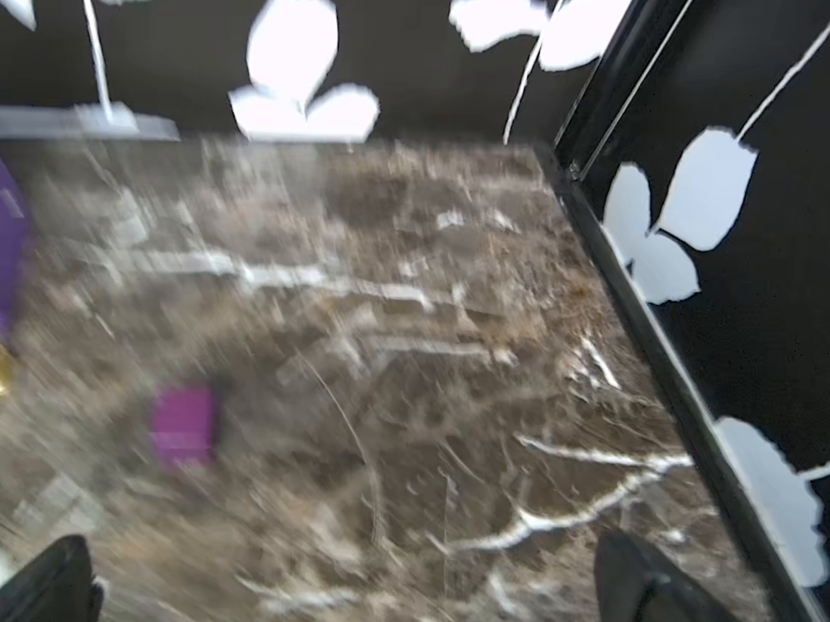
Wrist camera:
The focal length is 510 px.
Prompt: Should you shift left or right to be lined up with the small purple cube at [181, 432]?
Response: left

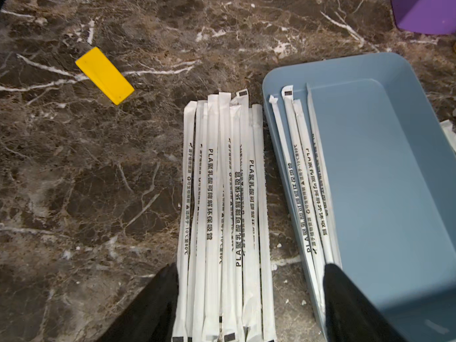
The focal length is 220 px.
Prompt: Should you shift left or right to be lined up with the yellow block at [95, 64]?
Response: left

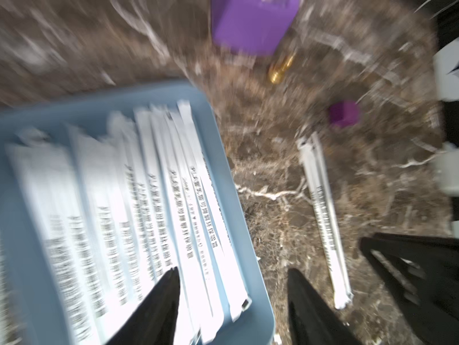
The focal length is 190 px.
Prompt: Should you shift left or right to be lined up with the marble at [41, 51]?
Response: left

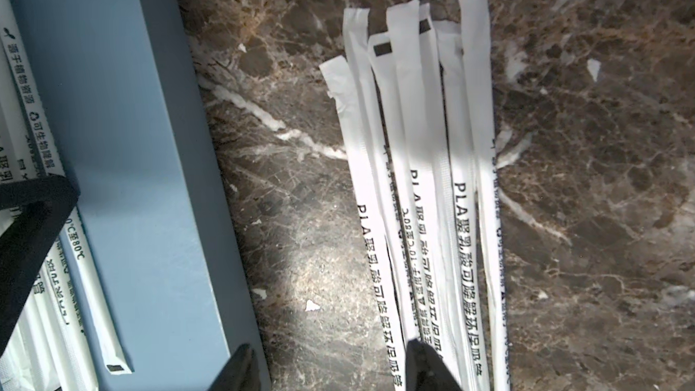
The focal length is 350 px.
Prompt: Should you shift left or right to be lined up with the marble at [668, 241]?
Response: right

